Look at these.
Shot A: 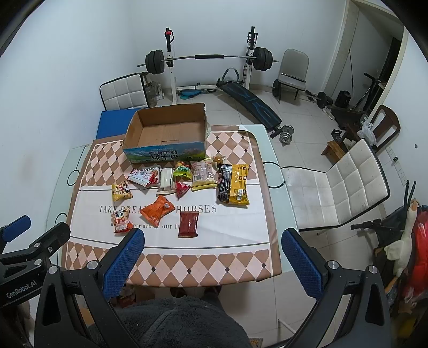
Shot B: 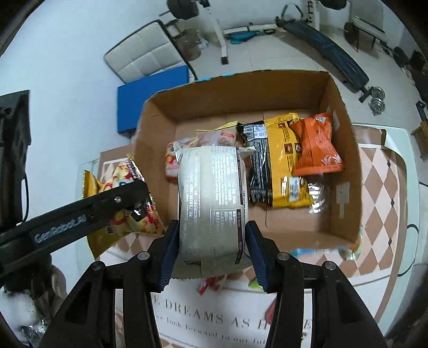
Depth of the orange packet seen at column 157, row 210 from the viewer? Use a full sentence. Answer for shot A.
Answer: The orange packet seen at column 157, row 210 has a depth from the camera of 555 mm.
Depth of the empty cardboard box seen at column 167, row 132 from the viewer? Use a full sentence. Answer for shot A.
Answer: The scene depth at the empty cardboard box seen at column 167, row 132 is 780 mm.
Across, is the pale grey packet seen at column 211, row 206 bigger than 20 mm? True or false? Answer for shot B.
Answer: true
